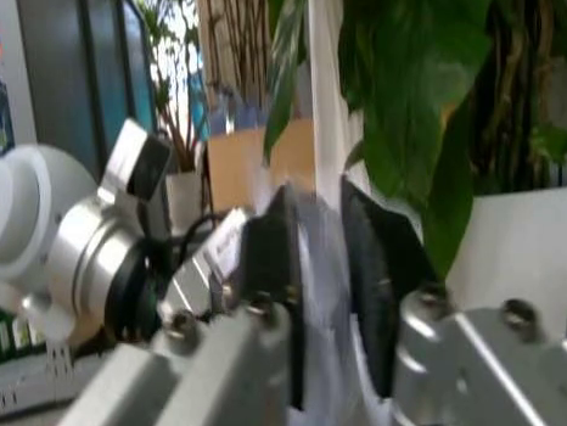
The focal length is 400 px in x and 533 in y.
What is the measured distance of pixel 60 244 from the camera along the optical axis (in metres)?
0.307

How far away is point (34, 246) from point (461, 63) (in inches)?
15.08

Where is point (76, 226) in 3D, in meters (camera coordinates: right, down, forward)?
(-0.165, 0.008, 0.309)

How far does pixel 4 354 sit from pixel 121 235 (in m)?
1.357

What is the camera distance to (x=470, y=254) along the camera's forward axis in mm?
479

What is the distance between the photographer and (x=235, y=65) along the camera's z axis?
64.39 inches

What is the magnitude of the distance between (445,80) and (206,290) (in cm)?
26.0

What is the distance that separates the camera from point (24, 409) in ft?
3.890

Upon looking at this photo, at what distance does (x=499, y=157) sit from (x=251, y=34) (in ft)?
4.215

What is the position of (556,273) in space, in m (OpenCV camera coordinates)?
(0.313, 0.052, 0.451)

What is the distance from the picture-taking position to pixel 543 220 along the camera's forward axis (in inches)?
17.22

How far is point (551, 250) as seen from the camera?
1.461 feet

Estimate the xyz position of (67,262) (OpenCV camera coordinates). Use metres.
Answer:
(-0.170, 0.029, 0.306)

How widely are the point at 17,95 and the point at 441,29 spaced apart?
1.016 metres

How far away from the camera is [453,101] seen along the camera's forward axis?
35.2cm

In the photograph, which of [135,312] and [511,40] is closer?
[135,312]

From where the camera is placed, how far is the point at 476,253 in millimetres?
475

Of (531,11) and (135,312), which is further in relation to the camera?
(531,11)

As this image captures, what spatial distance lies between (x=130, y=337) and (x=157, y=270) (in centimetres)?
4.6

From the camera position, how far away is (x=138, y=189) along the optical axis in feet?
1.069
